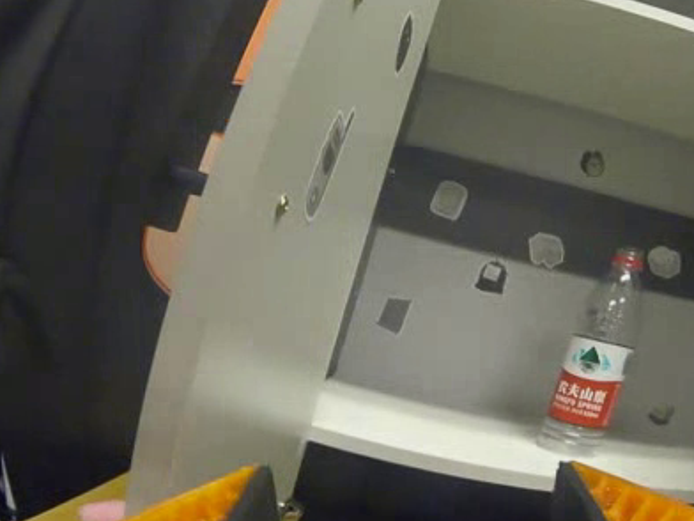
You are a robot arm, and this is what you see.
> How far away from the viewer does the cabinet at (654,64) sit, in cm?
46.5
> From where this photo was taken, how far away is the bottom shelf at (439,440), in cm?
42.2
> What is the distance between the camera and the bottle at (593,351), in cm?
45.1
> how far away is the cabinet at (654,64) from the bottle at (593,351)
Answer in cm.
32.2
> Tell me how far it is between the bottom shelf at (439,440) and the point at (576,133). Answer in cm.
43.8
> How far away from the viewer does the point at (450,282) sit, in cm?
62.9
